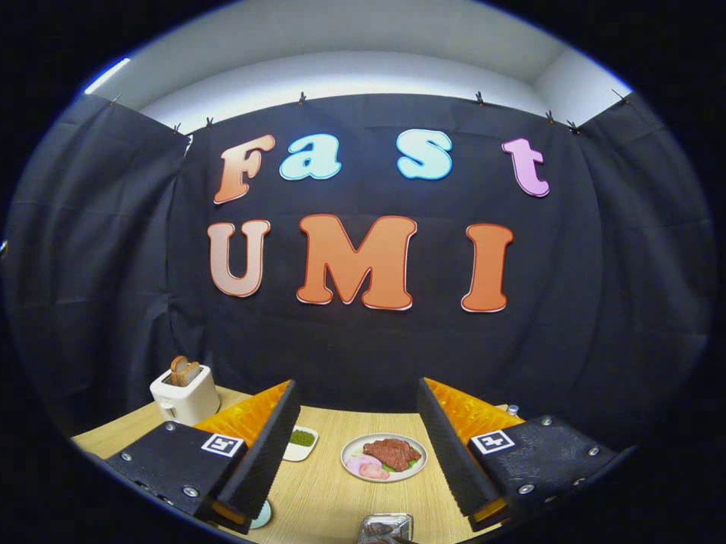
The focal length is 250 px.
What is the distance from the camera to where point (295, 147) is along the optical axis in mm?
792

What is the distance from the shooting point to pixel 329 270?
762 millimetres

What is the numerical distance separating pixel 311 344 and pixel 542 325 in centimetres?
79.1

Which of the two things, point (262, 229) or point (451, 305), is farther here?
point (262, 229)

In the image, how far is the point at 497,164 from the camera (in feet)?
2.244

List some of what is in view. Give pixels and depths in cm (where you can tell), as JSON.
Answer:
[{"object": "white toaster", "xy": [184, 393], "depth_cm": 40.7}, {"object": "wooden worktop", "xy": [322, 499]}]

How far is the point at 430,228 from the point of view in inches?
28.27

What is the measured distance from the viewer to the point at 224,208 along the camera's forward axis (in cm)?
83.3

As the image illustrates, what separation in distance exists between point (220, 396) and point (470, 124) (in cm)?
146.9

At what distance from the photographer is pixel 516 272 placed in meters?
0.677

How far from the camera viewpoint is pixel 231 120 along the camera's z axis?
2.805ft

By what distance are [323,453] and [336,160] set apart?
100.3cm

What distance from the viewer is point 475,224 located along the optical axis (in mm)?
699

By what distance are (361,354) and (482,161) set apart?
0.844 meters

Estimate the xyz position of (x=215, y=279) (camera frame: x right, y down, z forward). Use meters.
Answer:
(-0.563, 0.026, 0.833)

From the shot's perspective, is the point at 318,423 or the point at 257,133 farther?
the point at 257,133

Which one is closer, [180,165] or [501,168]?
[501,168]

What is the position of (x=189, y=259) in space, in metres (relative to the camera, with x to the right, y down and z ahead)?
(-0.730, -0.069, 0.861)
